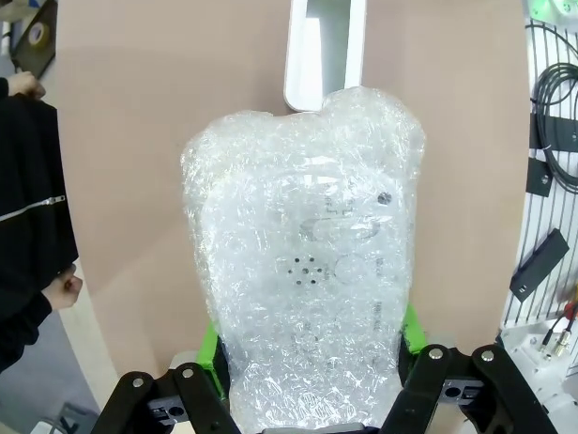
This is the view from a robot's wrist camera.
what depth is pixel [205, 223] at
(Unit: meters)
0.107
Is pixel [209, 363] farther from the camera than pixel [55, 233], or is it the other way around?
pixel [55, 233]
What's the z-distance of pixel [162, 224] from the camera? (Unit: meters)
0.397
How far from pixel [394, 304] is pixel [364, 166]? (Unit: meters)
0.050
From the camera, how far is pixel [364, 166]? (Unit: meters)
0.101
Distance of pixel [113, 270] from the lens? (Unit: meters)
0.422
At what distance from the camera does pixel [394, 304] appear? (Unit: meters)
0.113
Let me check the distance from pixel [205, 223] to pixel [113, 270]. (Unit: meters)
0.388
